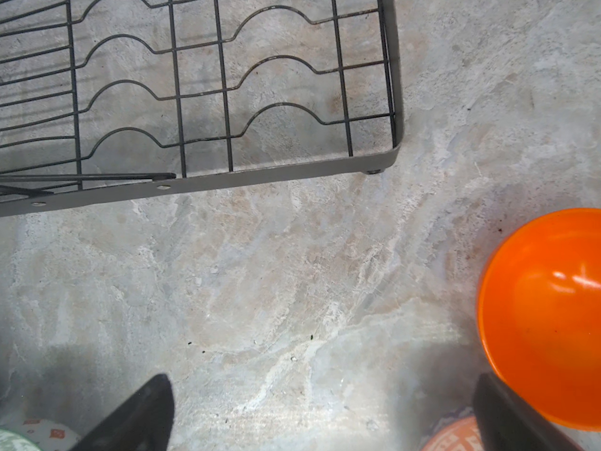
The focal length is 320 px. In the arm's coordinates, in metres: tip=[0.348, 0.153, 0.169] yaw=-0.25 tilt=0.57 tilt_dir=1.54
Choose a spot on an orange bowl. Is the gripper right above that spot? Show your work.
Orange bowl: pixel (591, 320)
Going straight down, the gripper lands at: (349, 297)
Error right in the image ≈ 0.156 m
Error up in the image ≈ -0.007 m
Image right, in the arm's axes = (cos(yaw), sin(yaw)) = (cos(-0.25), sin(-0.25)) = (0.969, -0.247)
Image up, in the arm's axes = (-sin(yaw), cos(yaw)) = (0.247, 0.969)
Move = error right × image right + error up × image up = 0.156 × (0.969, -0.247) + (-0.007) × (0.247, 0.969) = (0.149, -0.045) m
Target = tip + move = (0.348, 0.153) + (0.149, -0.045) = (0.497, 0.108) m
Distance to move = √(0.149² + (-0.045)²) = 0.156 m
Lined up (within 0.02 m)? 0.156 ≥ 0.02, so no
